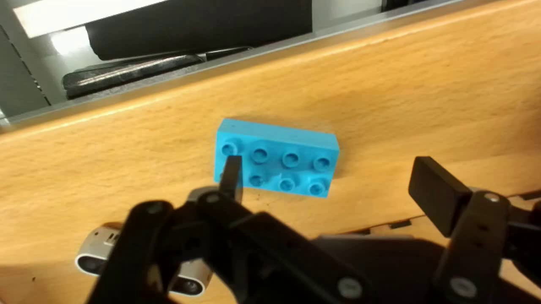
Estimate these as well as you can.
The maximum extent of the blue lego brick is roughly 3 inches.
